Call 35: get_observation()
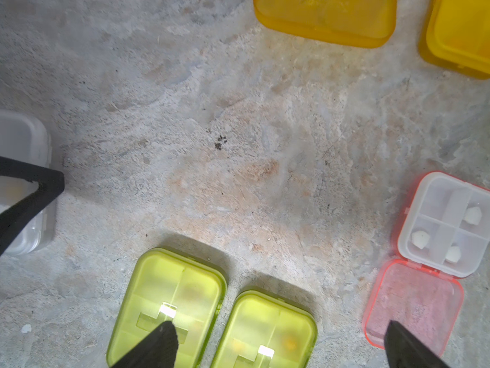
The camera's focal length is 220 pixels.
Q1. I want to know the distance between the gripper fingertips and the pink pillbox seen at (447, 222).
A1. 6.7 in

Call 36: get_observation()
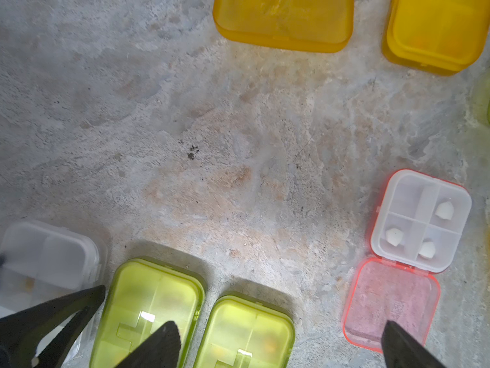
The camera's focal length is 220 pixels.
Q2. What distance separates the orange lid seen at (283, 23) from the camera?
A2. 6.4 in

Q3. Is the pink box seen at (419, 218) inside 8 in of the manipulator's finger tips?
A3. yes

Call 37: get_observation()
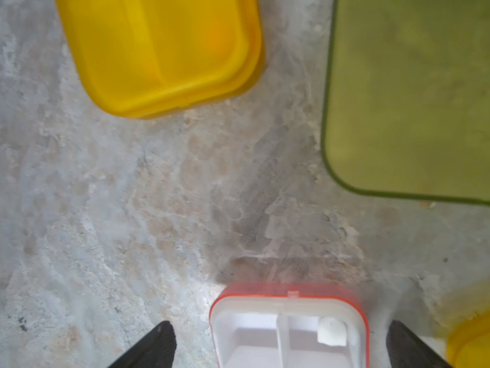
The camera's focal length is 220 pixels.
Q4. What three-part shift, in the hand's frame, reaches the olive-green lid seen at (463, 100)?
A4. 2.5 in right; 3.3 in up; 0.7 in forward

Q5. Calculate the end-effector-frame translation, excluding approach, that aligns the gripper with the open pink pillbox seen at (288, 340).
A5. 0.2 in right; 0.6 in down

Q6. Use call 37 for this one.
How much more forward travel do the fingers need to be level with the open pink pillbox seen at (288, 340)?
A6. 0.2 in

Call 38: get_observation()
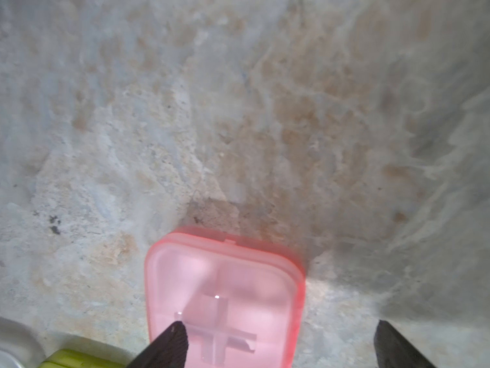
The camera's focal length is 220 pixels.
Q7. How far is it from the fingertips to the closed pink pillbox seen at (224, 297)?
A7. 1.1 in

